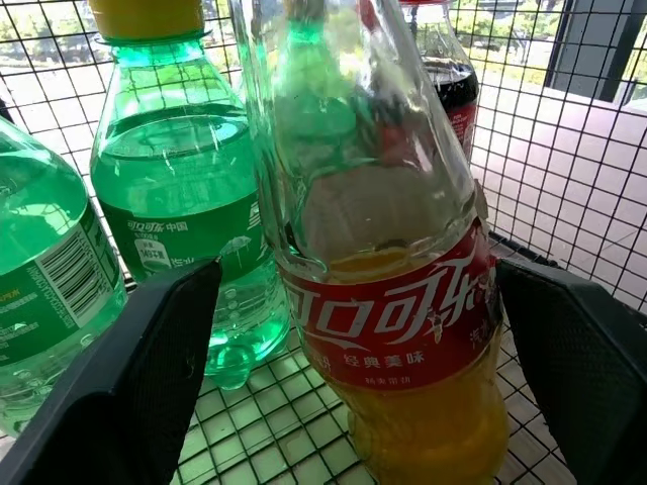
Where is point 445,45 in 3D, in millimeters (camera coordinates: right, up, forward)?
(55, 89, 177)

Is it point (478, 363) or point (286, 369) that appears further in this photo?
point (286, 369)

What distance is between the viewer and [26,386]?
0.411 feet

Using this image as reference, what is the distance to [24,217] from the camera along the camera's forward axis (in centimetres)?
10.9

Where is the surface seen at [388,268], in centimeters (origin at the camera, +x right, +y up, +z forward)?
(1.3, -0.5, 8.0)

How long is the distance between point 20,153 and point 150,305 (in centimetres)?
8.1

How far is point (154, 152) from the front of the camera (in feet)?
0.395

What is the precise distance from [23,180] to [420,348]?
11.5cm

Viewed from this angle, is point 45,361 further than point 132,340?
Yes

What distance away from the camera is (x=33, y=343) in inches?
4.67

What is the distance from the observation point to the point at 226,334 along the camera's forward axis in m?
0.163

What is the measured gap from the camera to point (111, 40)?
10.8 cm

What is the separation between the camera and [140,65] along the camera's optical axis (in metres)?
0.115

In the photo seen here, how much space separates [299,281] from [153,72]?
79mm

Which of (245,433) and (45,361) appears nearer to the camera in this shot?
(45,361)

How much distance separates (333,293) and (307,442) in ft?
0.357

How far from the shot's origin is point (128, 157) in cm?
12.1

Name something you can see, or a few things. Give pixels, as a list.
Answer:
- glass bottle [390,303]
